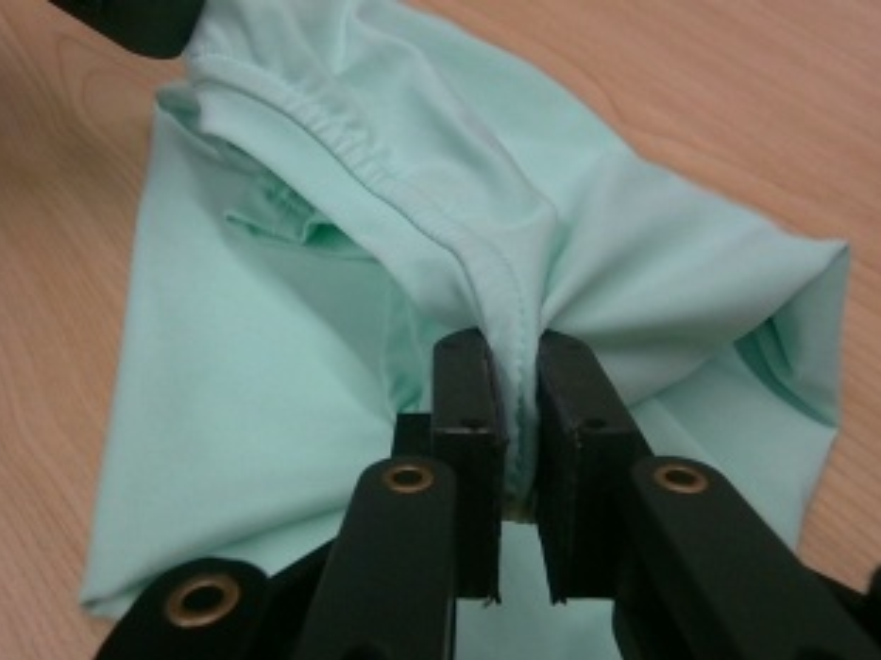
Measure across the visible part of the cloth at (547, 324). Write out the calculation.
True size ≈ 17.7 cm
Endpoints: (128, 300), (835, 342)
Apparent size = sqrt((835 - 128)^2 + (342 - 300)^2) = 708 px
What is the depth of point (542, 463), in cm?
8.8
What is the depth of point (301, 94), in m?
0.150
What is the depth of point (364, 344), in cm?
15.3
